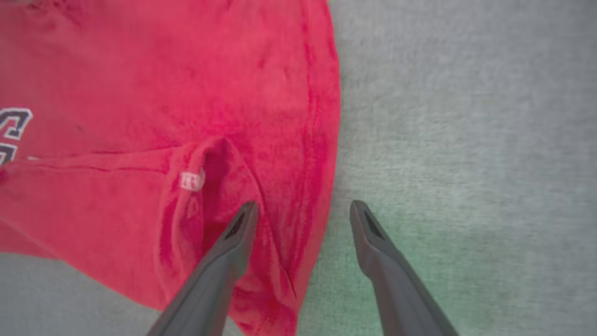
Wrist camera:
Comparing pixel (x=81, y=314) and pixel (x=162, y=165), the smaller distance from the camera belongs to pixel (x=162, y=165).
The distance between the lens and pixel (x=156, y=198) is 12.9 cm.
Pixel (x=528, y=293) lies at roughly 9.5 cm from the camera.
The camera's distance to pixel (x=247, y=322) comes out to 10.7 cm.
Pixel (x=472, y=301) has a depth from the camera of 10.0 cm.
Pixel (x=460, y=169) lies at roughly 10.4 cm from the camera.
From pixel (x=156, y=198) to pixel (x=81, y=314) it is 11.6 cm.
Taking depth into account, pixel (x=528, y=293) and pixel (x=472, y=301) are 2.4 cm apart.
